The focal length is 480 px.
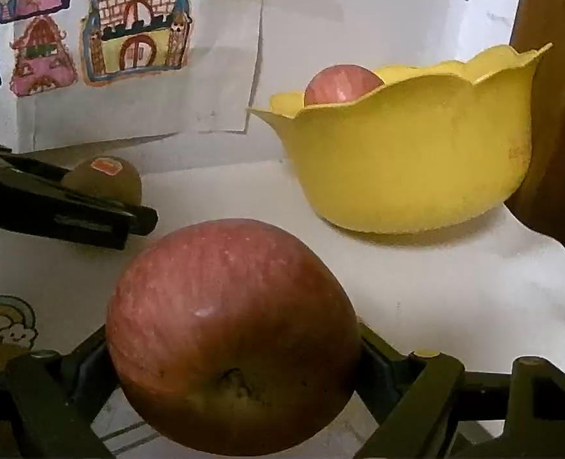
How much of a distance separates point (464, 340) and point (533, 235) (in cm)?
15.8

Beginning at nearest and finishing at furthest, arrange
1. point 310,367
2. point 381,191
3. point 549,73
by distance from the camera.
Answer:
1. point 310,367
2. point 381,191
3. point 549,73

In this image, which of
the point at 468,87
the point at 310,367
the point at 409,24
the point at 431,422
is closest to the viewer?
the point at 431,422

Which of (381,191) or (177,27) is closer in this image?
(381,191)

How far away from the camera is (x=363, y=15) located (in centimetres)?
39.8

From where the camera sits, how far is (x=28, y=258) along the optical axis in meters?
0.290

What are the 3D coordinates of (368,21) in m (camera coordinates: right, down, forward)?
(0.080, -0.185, 0.404)

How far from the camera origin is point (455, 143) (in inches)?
10.00

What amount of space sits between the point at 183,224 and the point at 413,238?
17.3 cm

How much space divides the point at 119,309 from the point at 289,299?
3.9 cm

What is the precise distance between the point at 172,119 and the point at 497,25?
0.322 meters

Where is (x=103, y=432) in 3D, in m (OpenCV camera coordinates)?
(-0.082, 0.096, 0.203)

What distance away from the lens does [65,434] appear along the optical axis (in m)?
0.062

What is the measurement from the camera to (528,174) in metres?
0.415

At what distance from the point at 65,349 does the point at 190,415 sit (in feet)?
0.553

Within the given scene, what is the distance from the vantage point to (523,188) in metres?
0.422

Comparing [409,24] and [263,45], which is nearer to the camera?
[263,45]

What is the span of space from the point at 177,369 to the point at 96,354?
0.078ft

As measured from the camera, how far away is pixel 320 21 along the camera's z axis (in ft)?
1.263

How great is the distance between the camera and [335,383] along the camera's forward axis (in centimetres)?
11.0

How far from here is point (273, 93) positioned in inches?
15.99

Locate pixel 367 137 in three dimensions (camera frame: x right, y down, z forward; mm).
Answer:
(47, -50, 258)

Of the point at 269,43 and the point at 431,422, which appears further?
the point at 269,43
